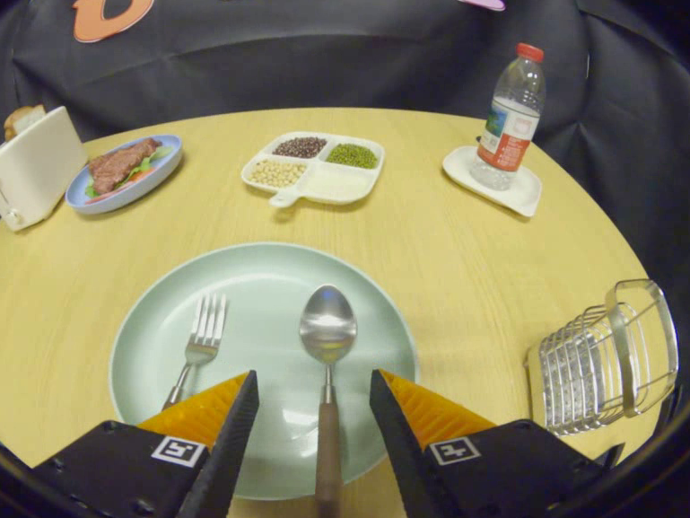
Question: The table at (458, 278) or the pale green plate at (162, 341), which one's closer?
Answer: pale green plate

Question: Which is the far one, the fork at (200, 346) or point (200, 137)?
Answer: point (200, 137)

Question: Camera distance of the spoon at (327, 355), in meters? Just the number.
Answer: 0.174

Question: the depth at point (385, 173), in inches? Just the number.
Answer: 14.2

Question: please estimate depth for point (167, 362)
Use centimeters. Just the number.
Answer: 16.6

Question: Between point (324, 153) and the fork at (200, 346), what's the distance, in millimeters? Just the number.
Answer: 313

